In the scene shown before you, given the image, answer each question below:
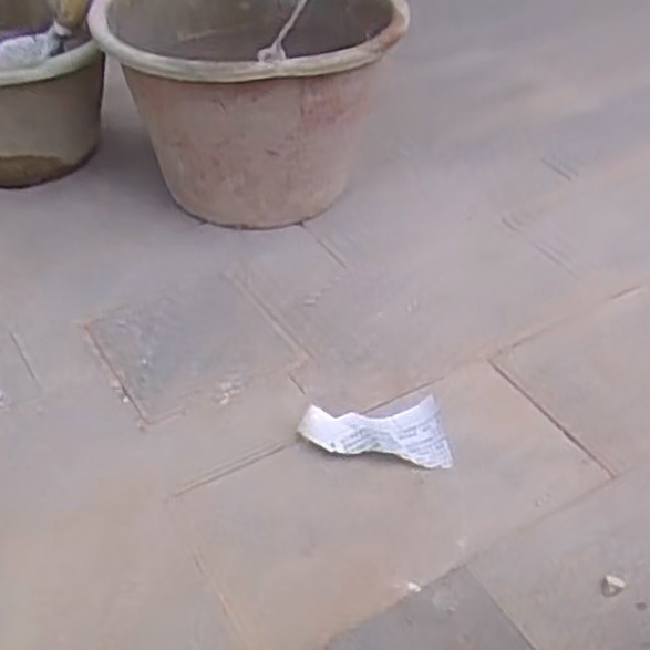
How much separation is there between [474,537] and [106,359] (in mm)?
336

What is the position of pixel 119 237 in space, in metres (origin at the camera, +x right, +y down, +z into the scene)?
(-0.204, -0.086, 0.811)

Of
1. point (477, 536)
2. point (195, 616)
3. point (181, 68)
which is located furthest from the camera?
point (181, 68)

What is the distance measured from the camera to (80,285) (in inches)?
29.21

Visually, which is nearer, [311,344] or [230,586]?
[230,586]

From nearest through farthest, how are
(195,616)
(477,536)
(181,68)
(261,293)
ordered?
(195,616)
(477,536)
(181,68)
(261,293)

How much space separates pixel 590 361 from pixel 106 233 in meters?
0.478

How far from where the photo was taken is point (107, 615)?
51.9cm

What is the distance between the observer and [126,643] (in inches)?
19.88

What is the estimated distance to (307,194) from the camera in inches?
32.90

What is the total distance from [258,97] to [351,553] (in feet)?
1.286

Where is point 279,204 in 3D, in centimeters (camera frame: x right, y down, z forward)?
(-4.6, -12.2, 83.5)

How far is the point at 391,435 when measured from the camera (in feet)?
2.069

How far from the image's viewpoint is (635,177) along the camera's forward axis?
3.202 feet

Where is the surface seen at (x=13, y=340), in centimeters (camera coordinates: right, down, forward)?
(-26.7, 1.3, 70.1)

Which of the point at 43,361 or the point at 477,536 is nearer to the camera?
the point at 477,536

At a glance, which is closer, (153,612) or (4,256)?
(153,612)

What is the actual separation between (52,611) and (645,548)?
15.74 inches

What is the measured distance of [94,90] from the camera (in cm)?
81.5

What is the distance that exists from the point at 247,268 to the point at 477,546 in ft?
1.124

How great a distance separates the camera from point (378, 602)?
1.731ft

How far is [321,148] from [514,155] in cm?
31.4

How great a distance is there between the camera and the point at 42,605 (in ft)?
1.698
